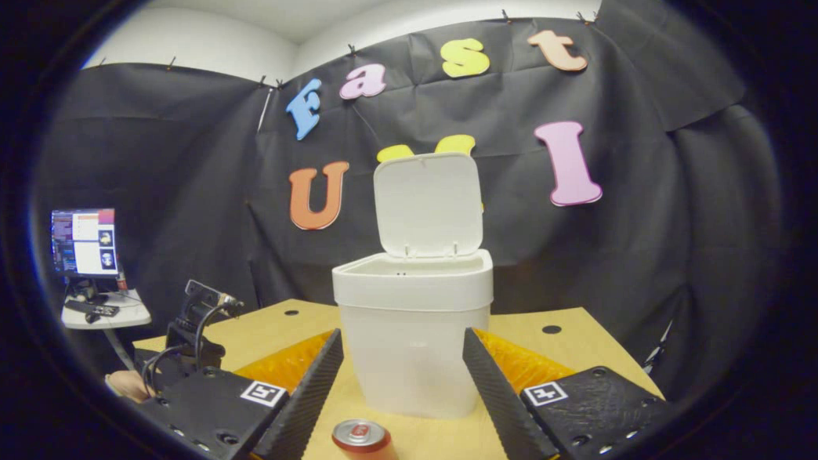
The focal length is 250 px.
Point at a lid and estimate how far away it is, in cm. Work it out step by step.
Position in the image: (429, 209)
Edges: (376, 210), (480, 201)
Apparent span = sqrt((480 - 376)^2 + (210 - 201)^2) = 104 px
Real span: about 18.9 cm
Distance from the camera = focal length * real span / apparent span = 250 * 18.9 / 104 = 45.4 cm
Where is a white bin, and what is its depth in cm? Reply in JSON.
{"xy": [415, 291], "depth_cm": 25.4}
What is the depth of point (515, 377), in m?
0.08
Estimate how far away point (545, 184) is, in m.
0.65
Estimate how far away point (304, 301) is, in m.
0.95
